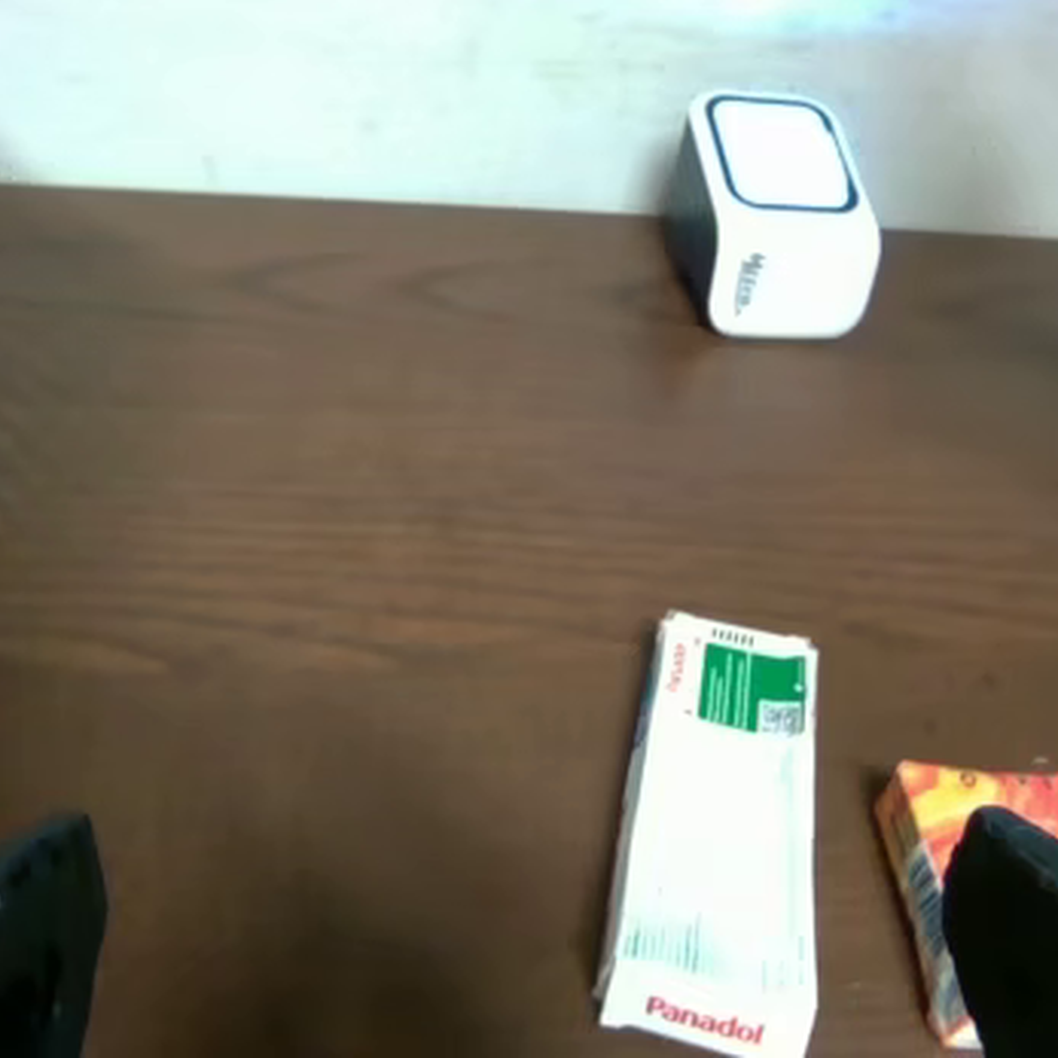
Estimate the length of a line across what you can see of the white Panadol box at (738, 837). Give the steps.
Actual size ≈ 5.4 cm
Edges: (623, 822), (814, 848)
Size in the image = √((814 − 623)² + (848 − 822)²) = 193 px
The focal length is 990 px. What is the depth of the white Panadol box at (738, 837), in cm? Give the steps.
Depth = focal length × actual size ÷ size in the image = 990 × 5.4 ÷ 193 = 27.7 cm
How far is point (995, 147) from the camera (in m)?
0.615
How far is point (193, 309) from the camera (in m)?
0.477
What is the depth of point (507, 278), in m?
0.535
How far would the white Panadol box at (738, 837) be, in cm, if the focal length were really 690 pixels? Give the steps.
Depth = focal length × actual size ÷ size in the image = 690 × 5.4 ÷ 193 = 19.3 cm
